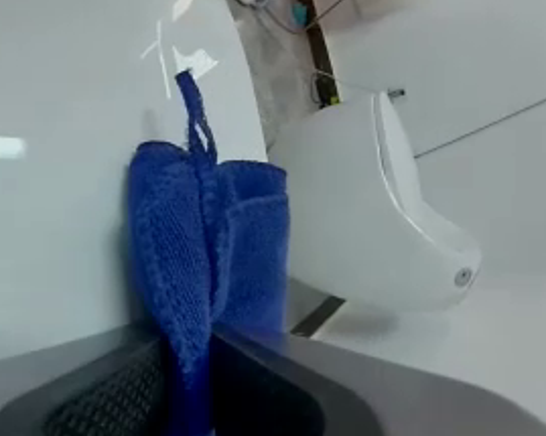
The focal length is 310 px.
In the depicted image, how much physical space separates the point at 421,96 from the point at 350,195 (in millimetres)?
959

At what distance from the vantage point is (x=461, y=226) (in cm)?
142.7

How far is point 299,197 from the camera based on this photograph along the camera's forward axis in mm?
947

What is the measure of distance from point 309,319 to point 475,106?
1.215 m

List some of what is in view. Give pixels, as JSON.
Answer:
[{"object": "blue cloth", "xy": [197, 295]}]

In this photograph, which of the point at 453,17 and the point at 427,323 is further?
the point at 453,17

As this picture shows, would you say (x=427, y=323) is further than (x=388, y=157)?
Yes

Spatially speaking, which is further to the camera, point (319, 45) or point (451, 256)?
point (319, 45)

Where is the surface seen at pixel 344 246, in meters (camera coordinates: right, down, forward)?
(0.195, 0.079, 0.871)

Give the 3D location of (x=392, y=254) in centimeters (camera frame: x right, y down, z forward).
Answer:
(30.9, 9.7, 81.1)

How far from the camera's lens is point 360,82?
1.587m

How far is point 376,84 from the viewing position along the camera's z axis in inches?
60.92

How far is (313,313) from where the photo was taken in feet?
4.207

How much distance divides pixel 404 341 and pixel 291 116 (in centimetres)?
94.8

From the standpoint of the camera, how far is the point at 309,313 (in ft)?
4.248

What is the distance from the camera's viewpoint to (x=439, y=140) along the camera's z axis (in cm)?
143.7

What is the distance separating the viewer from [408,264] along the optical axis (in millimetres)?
799

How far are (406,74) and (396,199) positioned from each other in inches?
40.00
